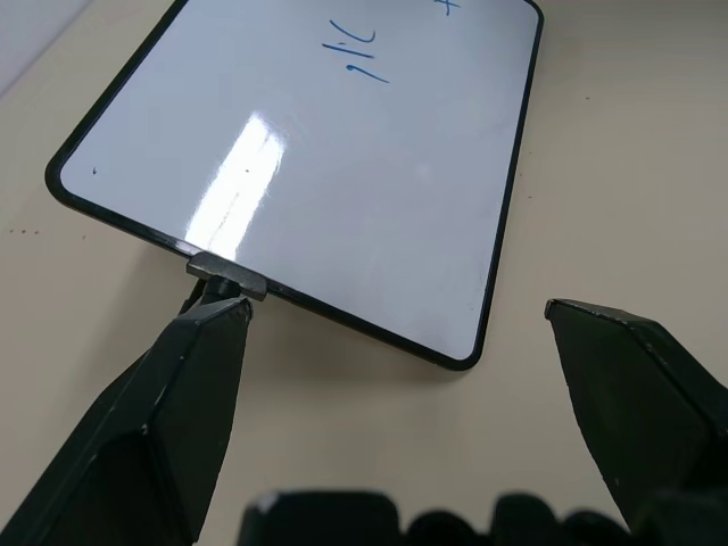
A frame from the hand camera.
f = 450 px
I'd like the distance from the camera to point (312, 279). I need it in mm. 159 mm, roughly.
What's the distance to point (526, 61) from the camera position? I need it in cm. 25.7 cm from the camera.
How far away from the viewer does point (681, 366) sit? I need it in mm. Point (681, 366) sits about 66 mm away.
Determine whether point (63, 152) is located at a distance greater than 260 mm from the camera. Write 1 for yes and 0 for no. 0
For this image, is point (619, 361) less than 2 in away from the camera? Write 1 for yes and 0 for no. 0
